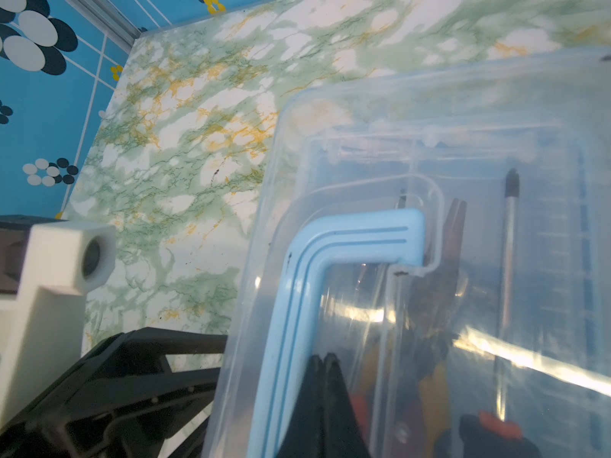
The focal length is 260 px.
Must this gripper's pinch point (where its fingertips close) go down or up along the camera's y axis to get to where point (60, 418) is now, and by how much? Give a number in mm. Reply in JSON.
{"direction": "down", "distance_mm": 25}

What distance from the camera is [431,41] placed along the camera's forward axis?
24.3cm

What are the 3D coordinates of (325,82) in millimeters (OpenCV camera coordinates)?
(23, -157, 286)

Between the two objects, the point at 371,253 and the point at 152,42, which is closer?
the point at 371,253

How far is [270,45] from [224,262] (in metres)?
0.276

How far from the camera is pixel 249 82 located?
1.120 ft

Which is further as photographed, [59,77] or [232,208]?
[59,77]

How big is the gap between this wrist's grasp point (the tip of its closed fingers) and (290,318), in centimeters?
1.9

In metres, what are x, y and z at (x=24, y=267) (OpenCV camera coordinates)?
(-0.124, 0.016, 0.120)

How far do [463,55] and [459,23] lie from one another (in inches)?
1.46

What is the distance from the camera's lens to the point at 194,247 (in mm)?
309

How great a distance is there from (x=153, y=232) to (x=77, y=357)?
8.56 inches

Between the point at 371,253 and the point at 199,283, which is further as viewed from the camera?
the point at 199,283

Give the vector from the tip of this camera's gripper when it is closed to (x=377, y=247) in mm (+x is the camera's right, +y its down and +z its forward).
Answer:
(23, -42, 0)

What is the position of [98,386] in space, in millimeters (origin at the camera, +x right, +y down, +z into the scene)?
(-98, 70, 128)

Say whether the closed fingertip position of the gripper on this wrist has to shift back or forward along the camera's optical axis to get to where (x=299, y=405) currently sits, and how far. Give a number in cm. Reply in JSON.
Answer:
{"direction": "back", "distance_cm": 2.6}

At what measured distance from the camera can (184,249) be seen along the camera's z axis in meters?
0.314

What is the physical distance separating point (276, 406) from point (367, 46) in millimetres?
317

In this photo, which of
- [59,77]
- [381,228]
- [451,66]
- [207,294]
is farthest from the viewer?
[59,77]

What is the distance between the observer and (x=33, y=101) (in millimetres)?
464

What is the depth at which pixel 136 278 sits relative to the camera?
33.8 cm

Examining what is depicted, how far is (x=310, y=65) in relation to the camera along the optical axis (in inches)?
11.94

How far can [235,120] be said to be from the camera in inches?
13.11

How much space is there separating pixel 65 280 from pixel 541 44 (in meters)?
0.359

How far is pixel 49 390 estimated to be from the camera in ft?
0.437

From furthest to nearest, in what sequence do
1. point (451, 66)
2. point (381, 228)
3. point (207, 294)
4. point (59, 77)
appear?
point (59, 77) → point (207, 294) → point (451, 66) → point (381, 228)

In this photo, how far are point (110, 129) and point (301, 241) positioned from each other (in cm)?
51.7
